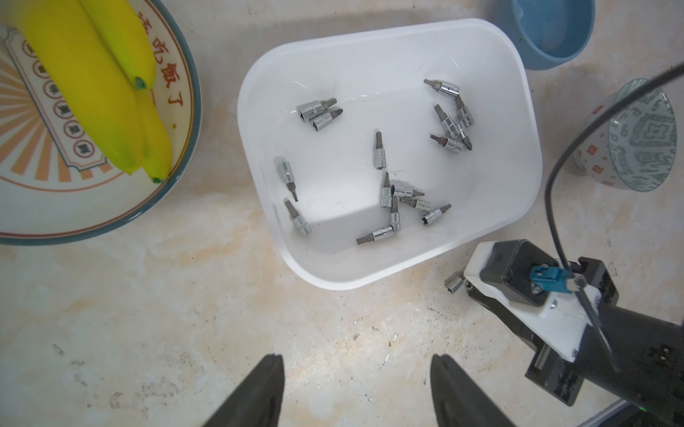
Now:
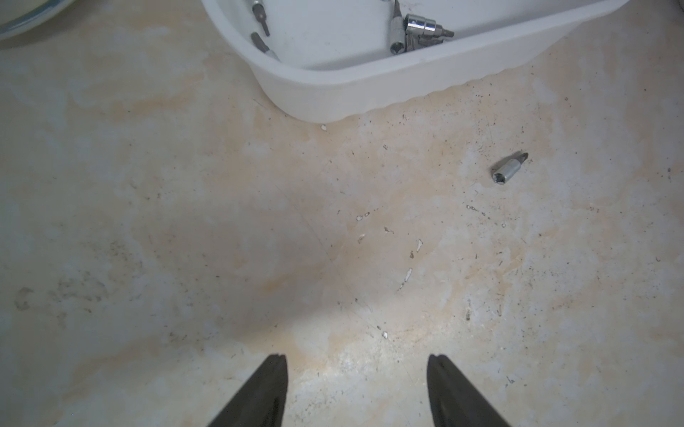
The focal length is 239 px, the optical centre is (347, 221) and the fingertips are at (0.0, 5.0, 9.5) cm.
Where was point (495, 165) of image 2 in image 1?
[447, 278]
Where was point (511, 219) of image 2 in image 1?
[455, 314]
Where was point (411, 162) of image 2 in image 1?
[392, 280]
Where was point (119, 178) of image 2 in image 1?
[185, 308]
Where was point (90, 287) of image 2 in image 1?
[165, 387]
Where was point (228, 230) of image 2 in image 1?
[265, 338]
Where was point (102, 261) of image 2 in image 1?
[174, 368]
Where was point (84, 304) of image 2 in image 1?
[161, 399]
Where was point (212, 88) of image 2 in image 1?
[253, 236]
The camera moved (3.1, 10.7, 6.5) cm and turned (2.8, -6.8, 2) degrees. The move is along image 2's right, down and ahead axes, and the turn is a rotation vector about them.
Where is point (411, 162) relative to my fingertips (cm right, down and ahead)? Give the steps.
In image 1: (392, 280)
Lens distortion: small
Corrected for the turn = (392, 280) rotated by (-2.8, 6.8, -2) degrees = (425, 292)
Disparity in y = 292 - 162 = 130 px
Pixels from centre = 292 - 221 = 71 px
Depth = (focal length · move down - pixels from centre · move ahead) / disparity = (239 · 10.7 - 71 · 6.5) / 130 = (2557.3 - 461.5) / 130 = 2095.8 / 130 = 16.1 cm
Right of the camera ≈ 4.3 cm
Down from the camera ≈ -3.8 cm
Offset = (right, down, depth) - fingertips = (4.3, -3.8, 16.1) - (0.0, 5.0, 9.5) = (4.3, -8.8, 6.6) cm
If I closed now, would that point be between the fingertips? no
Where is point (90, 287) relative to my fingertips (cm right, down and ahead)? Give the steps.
In image 1: (165, 387)
Lens distortion: small
Corrected for the turn = (165, 387) rotated by (-2.8, 6.8, -2) degrees = (207, 397)
Disparity in x = 207 - 90 = 117 px
Pixels from centre = 207 - 347 = -140 px
Depth = (focal length · move right - pixels from centre · move ahead) / disparity = (239 · 3.1 - (-140) · 6.5) / 117 = (740.9 - (-910)) / 117 = 1650.9 / 117 = 14.1 cm
Right of the camera ≈ -15.2 cm
Down from the camera ≈ 3.6 cm
Offset = (right, down, depth) - fingertips = (-15.2, 3.6, 14.1) - (0.0, 5.0, 9.5) = (-15.2, -1.4, 4.6) cm
If I closed now, would that point be between the fingertips? no
